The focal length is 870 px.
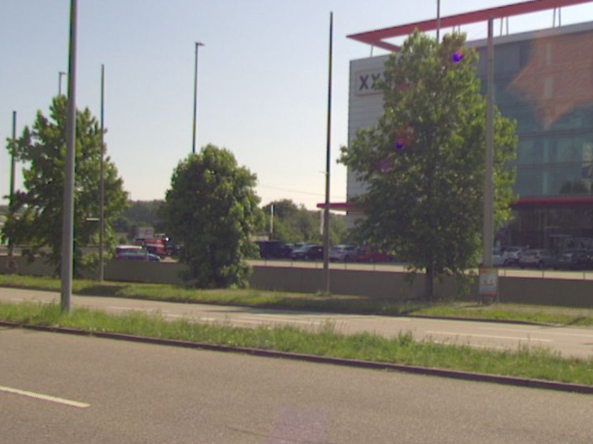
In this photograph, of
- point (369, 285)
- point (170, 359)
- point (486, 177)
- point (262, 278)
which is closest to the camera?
point (170, 359)

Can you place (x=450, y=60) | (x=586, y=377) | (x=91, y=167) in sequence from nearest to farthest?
(x=586, y=377) < (x=450, y=60) < (x=91, y=167)

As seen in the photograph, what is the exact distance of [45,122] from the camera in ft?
167

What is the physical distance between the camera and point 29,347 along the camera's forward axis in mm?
13047

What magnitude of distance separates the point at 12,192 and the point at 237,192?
18111mm

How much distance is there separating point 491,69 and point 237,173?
16.3 metres

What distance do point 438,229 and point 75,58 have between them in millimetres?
17521

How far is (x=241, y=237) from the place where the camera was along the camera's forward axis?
134ft

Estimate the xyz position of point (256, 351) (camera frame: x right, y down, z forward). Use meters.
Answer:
(-0.53, 1.68, 11.58)

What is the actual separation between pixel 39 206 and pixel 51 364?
4076 cm

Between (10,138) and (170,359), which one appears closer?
(170,359)

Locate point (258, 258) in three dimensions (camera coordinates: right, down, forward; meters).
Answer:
(-1.81, 1.73, 42.01)

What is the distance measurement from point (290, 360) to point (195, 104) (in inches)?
1685

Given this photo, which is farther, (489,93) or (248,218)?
(248,218)

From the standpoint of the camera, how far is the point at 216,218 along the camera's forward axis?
1611 inches

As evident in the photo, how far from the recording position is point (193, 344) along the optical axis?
40.8 ft

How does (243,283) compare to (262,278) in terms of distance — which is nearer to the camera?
(243,283)

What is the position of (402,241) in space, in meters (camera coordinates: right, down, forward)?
(3.91, 0.68, 31.98)

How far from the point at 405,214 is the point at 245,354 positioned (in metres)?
20.4

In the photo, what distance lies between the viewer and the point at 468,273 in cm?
3330

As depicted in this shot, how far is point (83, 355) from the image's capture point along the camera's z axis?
1199cm

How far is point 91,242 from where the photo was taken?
50520 millimetres

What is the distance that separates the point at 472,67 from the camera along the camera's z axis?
108 ft
